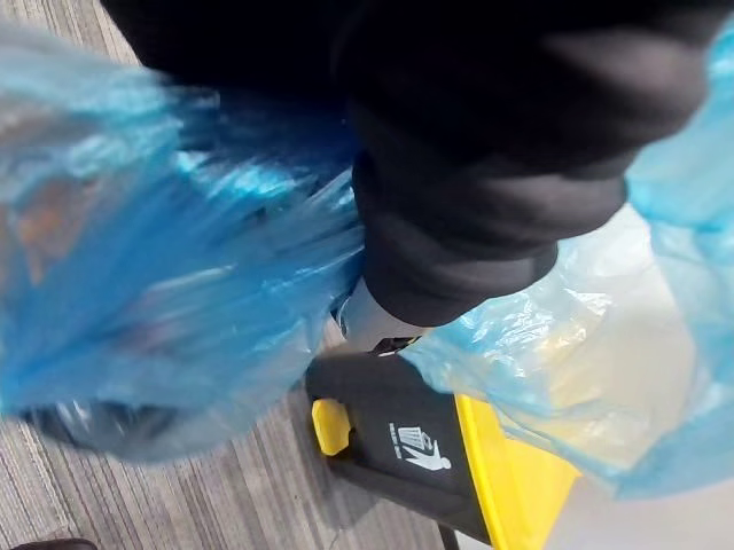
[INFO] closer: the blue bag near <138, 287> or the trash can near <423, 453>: blue bag
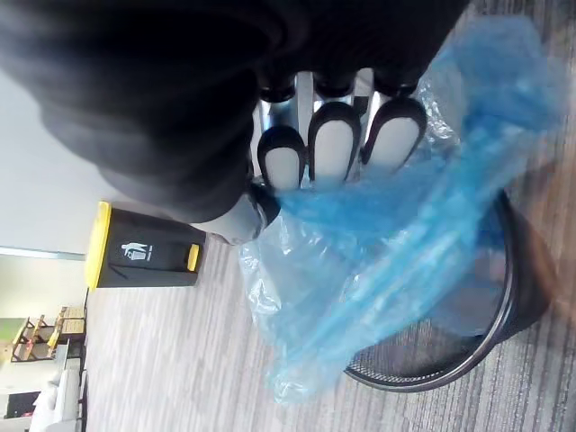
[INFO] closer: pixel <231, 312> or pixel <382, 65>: pixel <382, 65>
